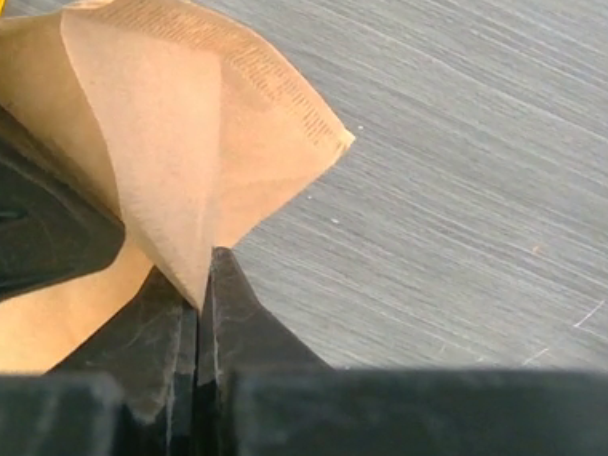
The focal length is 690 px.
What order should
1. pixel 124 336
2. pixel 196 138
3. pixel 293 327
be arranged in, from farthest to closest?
pixel 293 327, pixel 196 138, pixel 124 336

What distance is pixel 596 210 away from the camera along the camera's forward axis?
49.1 centimetres

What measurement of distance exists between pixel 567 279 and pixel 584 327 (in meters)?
0.032

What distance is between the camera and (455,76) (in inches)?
18.81

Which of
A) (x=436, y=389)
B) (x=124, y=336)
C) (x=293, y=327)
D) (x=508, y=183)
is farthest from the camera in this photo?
(x=508, y=183)

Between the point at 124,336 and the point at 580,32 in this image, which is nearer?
the point at 124,336

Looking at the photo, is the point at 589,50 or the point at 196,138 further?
the point at 589,50

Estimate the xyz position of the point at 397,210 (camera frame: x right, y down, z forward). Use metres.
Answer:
(0.058, -0.012, 0.458)

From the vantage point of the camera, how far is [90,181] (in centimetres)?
12.0

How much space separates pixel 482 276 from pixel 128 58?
0.387m

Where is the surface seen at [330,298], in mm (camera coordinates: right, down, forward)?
(15, 43, 441)

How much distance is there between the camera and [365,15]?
46.7cm

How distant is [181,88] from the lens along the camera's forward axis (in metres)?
0.116

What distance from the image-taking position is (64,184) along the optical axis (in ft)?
0.398

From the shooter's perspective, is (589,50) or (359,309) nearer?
(359,309)

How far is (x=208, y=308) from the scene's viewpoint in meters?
0.107

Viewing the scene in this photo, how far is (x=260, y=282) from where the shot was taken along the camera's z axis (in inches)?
16.96

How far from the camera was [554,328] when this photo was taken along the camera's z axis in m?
0.474

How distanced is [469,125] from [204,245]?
0.386 metres

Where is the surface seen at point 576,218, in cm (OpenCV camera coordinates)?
(17.9, -0.8, 48.7)

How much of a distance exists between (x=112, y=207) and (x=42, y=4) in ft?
1.148

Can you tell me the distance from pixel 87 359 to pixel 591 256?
456mm

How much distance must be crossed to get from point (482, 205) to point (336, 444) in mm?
453
